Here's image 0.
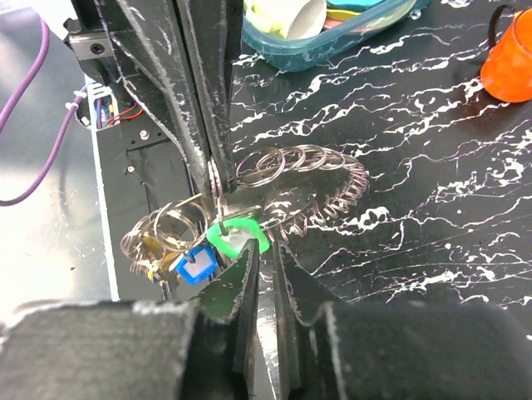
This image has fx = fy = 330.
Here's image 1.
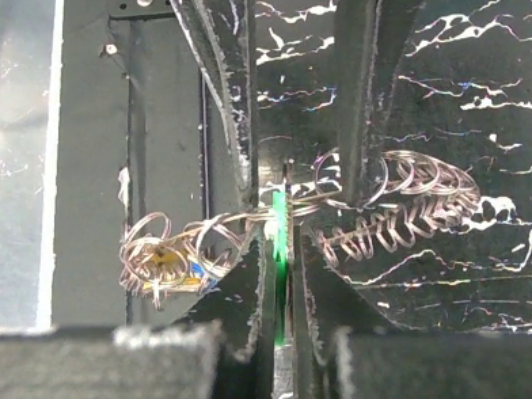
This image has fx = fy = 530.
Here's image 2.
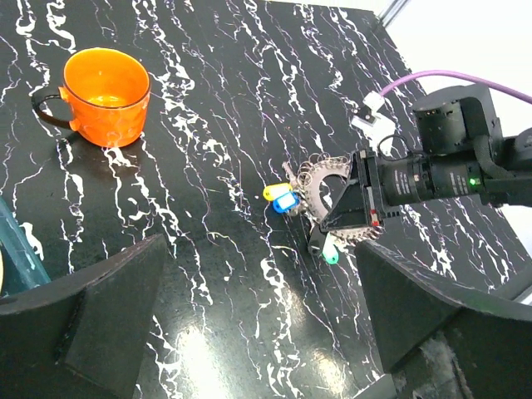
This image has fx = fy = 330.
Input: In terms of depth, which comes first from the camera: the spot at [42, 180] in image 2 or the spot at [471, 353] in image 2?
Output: the spot at [471, 353] in image 2
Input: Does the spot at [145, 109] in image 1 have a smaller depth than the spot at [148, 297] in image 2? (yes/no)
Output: no
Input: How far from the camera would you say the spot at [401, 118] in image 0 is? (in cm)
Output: 46.0 cm
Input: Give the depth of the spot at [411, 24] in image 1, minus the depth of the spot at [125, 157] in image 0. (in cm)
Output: -35.0 cm
